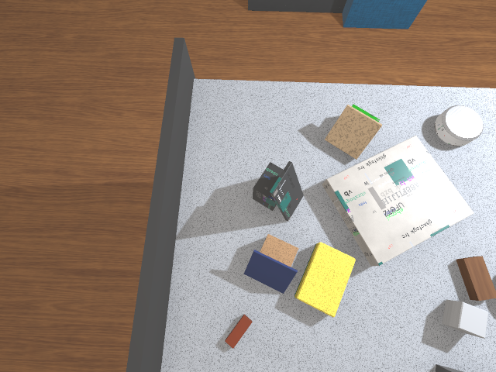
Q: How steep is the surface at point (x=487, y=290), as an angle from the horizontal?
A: 0°.
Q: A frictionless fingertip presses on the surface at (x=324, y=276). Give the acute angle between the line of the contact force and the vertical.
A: 0°.
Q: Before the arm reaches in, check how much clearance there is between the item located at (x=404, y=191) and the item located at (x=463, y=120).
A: 69 millimetres.
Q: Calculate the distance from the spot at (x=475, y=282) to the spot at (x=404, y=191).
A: 203 millimetres.
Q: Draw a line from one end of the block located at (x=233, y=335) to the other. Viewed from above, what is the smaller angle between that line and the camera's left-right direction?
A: 52°.
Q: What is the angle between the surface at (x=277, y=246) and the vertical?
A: 90°.
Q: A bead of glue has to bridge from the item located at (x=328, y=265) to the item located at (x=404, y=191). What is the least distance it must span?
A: 29 millimetres.
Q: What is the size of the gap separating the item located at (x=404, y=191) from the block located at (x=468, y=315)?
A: 112 millimetres.
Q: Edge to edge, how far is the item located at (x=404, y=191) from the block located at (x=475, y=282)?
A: 62 millimetres.
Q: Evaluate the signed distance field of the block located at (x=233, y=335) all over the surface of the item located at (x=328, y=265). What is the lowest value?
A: 89 millimetres.
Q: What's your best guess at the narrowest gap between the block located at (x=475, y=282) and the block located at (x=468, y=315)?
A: 16 millimetres.
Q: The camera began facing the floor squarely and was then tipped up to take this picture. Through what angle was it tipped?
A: 17°.
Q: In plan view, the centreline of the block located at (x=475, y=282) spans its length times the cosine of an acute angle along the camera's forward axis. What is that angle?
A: 8°.
